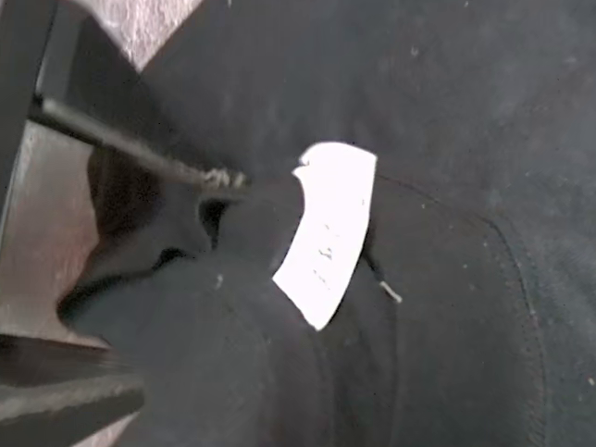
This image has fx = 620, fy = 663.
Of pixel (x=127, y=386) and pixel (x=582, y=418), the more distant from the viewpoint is pixel (x=127, y=386).
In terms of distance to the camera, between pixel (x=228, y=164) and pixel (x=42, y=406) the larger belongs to pixel (x=228, y=164).
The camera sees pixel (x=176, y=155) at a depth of 17.1 cm.
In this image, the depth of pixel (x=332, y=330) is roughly 14.9 cm.
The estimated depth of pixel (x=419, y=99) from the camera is 16.9 cm.
